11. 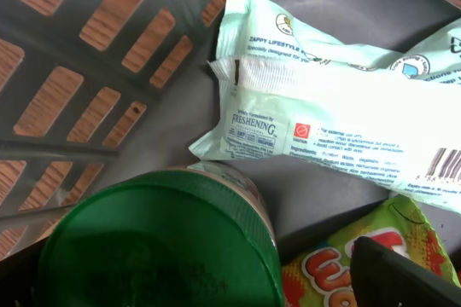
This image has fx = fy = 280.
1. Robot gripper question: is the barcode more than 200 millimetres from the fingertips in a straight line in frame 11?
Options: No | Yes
No
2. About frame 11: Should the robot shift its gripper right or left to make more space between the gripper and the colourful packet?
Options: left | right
left
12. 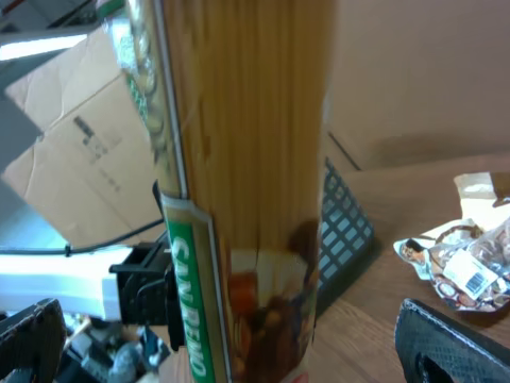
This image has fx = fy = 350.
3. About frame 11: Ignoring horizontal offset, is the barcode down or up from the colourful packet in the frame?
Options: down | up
up
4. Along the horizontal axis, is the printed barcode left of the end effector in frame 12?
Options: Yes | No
No
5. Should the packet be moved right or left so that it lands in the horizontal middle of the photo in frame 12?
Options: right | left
left
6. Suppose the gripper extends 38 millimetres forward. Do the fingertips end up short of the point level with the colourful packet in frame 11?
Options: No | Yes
No
